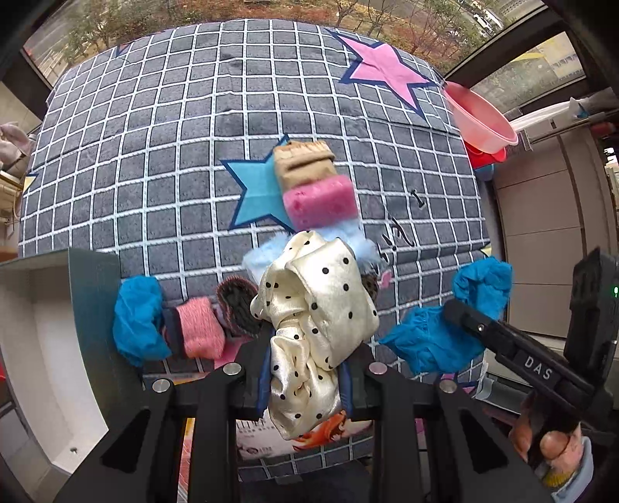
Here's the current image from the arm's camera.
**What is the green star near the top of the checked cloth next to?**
The star near the top of the checked cloth is pink, not green, and it is near the pink basin.

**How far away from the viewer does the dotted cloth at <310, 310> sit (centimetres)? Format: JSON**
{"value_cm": 8.3}

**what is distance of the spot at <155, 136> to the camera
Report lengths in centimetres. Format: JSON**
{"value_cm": 23.6}

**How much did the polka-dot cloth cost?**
I can't tell what the polka-dot cloth cost from the photo.

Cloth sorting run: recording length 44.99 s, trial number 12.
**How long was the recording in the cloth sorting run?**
The recording was 44.99 s long.

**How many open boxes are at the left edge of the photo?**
One open box.

